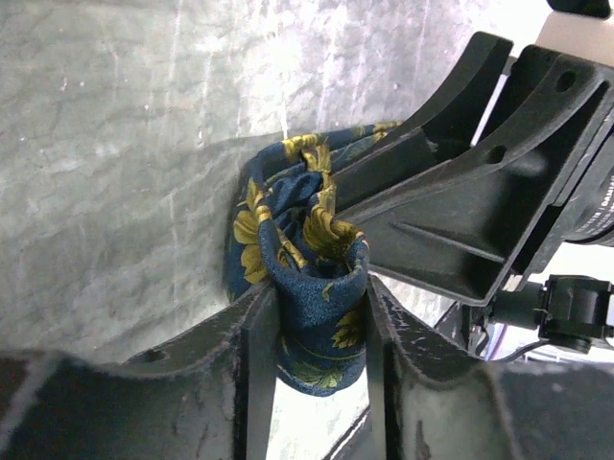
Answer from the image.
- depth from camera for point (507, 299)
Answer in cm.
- 50.0 cm, roughly.
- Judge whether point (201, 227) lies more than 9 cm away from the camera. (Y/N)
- Y
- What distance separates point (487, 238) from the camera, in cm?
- Looks like 16.7 cm.
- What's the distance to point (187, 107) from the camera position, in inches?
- Estimated at 6.1 in.
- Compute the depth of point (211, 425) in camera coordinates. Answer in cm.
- Around 7.1 cm.
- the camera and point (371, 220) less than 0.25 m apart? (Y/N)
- Y
